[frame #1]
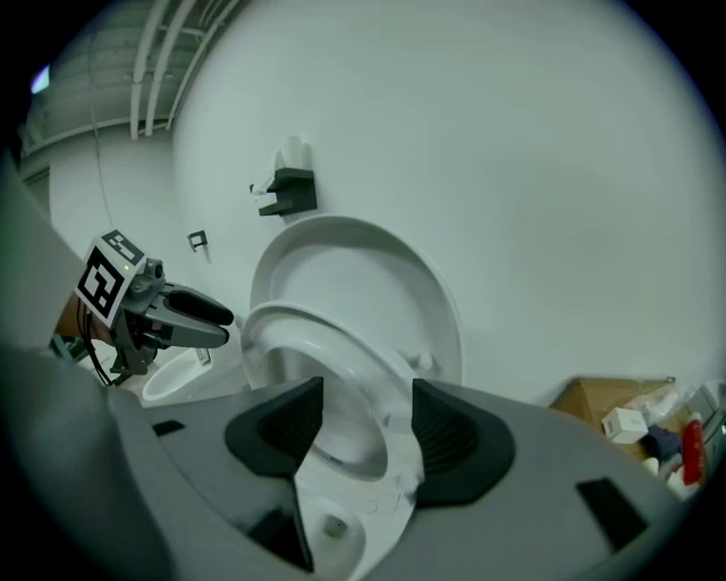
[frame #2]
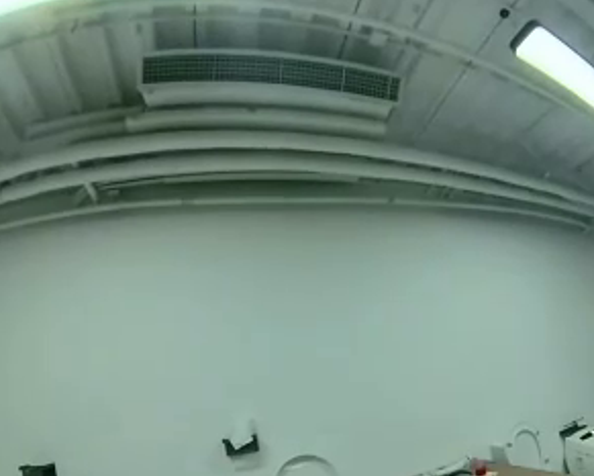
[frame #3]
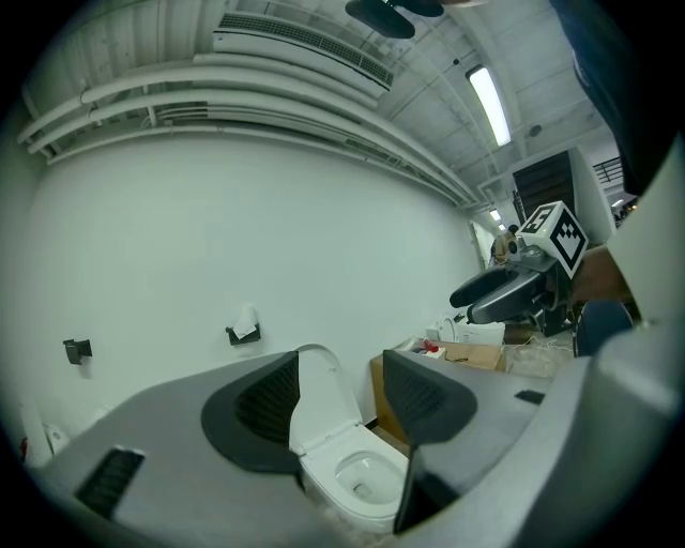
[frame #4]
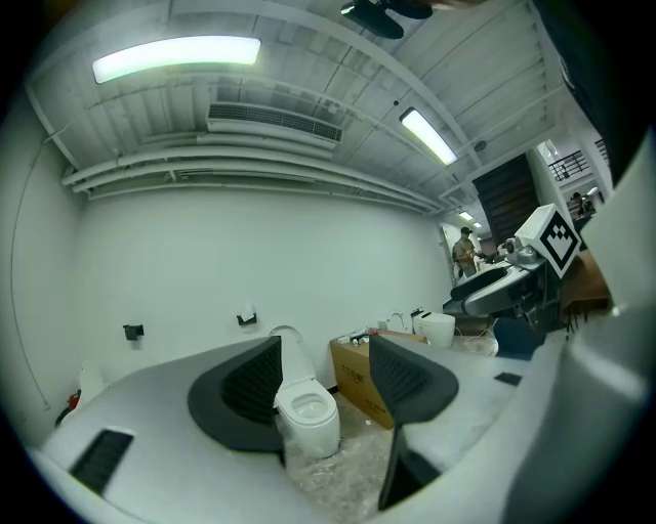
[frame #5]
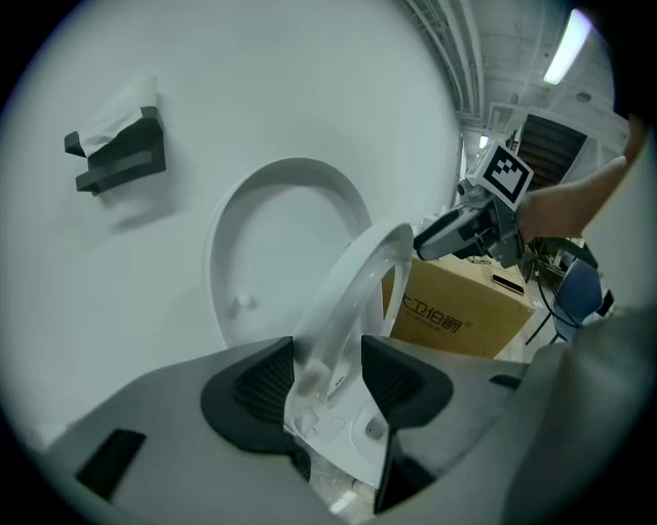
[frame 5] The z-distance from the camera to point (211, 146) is twenty-four centimetres.
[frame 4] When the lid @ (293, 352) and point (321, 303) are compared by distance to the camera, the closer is the lid @ (293, 352).
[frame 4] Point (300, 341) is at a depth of one hundred thirty-three centimetres.
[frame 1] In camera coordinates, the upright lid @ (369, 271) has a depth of twenty-one centimetres.
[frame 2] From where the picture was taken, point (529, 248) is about two hundred fifty-one centimetres away.
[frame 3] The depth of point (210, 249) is seventy-seven centimetres.
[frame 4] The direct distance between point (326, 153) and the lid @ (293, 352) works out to two hundred ten centimetres.
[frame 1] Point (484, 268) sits thirty centimetres from the camera.
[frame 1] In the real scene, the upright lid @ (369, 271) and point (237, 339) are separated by one hundred five centimetres, point to point.
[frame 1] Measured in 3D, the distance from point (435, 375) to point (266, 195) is sixty-eight centimetres.
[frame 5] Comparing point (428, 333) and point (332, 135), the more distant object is point (428, 333).
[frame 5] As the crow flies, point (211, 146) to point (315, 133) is twenty-nine centimetres.
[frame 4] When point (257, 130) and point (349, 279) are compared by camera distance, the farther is point (349, 279).
